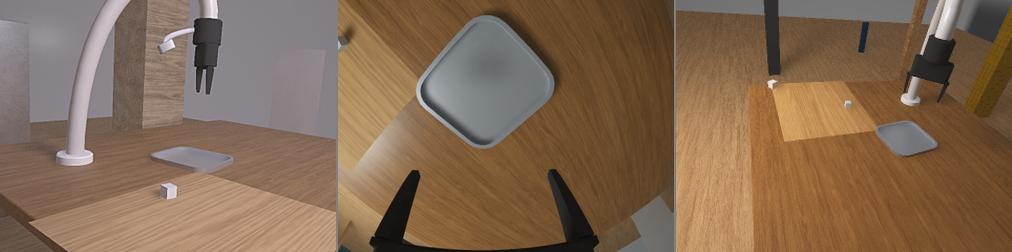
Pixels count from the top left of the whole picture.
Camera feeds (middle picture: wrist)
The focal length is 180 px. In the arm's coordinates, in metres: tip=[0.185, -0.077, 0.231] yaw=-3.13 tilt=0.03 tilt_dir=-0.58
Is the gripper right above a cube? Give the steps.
Cube: pixel (339, 44)
Spot straight below the gripper: (485, 96)
Gap right in the picture ≈ -0.257 m
Gap up in the picture ≈ 0.118 m
Picture right, in the arm's axes = (cos(yaw), sin(yaw)) = (cos(-3.13), sin(-3.13)) = (-1.000, -0.012)
Picture up, in the arm's axes = (-sin(yaw), cos(yaw)) = (0.012, -1.000)
Move = gap right × picture right + gap up × picture up = -0.257 × (-1.000, -0.012) + 0.118 × (0.012, -1.000) = (0.258, -0.115) m
Goal = tip + move = (0.185, -0.077) + (0.258, -0.115) = (0.443, -0.192) m
Length of the move = √(0.258² + (-0.115)²) = 0.282 m
Lined up (within 0.02 m)? 0.282 ≥ 0.02, so no
